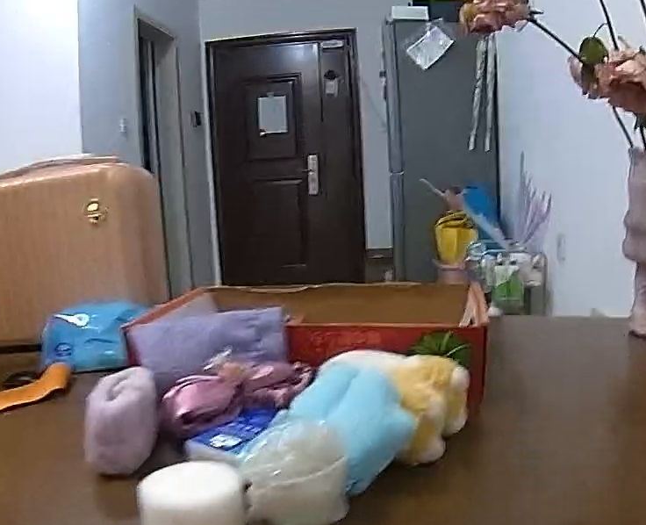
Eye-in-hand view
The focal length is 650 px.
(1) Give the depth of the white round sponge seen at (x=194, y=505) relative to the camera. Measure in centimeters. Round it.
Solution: 32
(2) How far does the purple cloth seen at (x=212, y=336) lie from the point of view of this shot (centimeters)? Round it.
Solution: 54
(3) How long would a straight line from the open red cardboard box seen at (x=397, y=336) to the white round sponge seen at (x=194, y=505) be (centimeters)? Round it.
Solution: 26
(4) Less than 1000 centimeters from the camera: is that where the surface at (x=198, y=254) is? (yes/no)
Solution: Yes.
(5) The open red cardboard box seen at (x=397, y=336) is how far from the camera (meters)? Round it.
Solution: 0.54
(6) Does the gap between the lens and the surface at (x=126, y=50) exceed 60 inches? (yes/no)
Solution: Yes.
